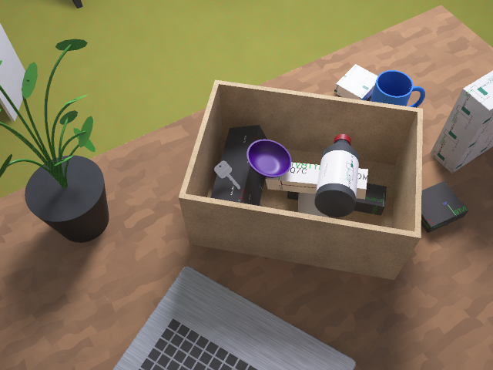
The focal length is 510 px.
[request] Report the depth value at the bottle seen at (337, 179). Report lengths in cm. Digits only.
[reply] 79.9
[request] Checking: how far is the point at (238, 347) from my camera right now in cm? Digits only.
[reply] 83.9
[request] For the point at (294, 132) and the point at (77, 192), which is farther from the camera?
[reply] point at (294, 132)
